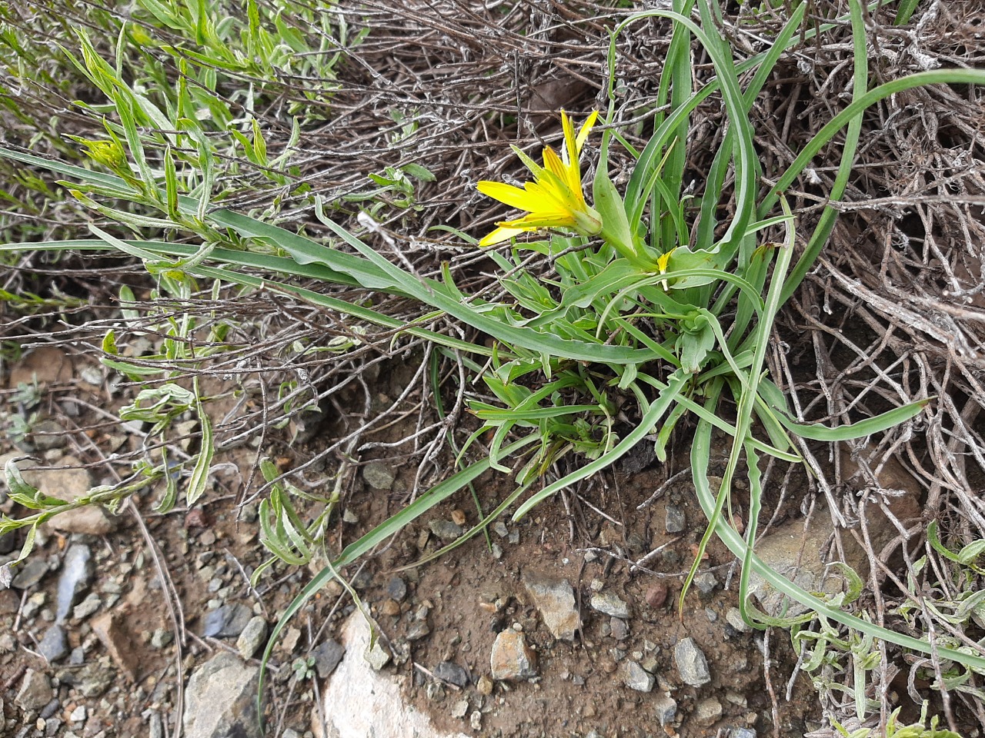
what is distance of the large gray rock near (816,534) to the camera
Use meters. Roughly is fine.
0.27
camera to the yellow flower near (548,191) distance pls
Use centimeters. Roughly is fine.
21
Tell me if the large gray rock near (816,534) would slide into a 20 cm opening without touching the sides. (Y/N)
Y
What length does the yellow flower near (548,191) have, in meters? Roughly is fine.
0.04
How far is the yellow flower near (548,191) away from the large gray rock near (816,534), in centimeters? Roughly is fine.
15
